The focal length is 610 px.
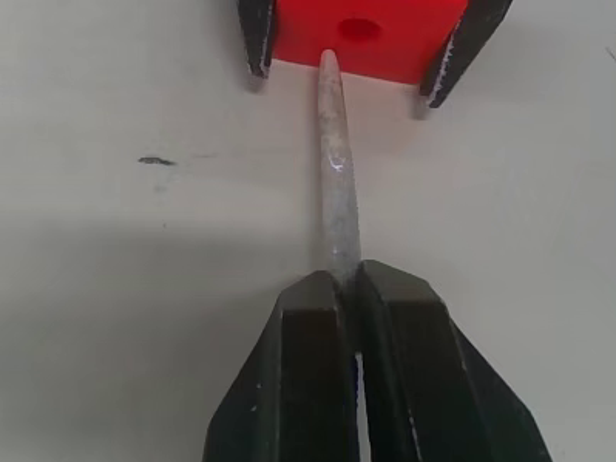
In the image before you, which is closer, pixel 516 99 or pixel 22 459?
pixel 22 459

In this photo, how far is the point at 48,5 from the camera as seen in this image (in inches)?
4.49

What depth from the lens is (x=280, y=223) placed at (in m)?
0.108

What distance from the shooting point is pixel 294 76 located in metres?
0.115

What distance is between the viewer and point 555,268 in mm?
113

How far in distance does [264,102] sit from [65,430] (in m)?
0.066

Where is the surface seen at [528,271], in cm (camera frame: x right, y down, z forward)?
(4.0, 0.7, 11.2)

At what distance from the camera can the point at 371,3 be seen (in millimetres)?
98

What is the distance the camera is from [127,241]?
10.5 centimetres

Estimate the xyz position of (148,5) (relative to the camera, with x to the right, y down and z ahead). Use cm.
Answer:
(-3.1, -4.3, 11.6)

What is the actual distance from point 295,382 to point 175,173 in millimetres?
55

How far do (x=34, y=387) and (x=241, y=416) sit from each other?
0.048 meters

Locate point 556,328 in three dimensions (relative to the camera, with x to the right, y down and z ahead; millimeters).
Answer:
(44, 17, 110)

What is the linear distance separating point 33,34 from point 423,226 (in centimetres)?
8.1

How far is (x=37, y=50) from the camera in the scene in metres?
0.112

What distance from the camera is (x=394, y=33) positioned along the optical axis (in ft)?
0.342

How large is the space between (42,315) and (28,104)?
0.039m

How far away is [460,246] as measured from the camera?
111 mm

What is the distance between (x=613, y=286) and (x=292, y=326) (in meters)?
0.070
